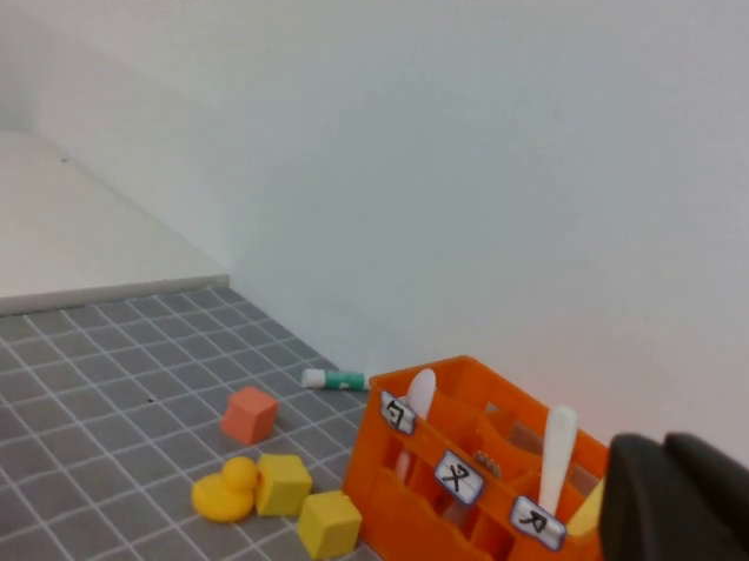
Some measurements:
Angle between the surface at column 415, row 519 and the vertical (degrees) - 1 degree
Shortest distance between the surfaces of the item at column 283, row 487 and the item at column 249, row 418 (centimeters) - 6.6cm
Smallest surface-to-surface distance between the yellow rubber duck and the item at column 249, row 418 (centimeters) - 7.8cm
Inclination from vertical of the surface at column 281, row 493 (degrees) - 3 degrees
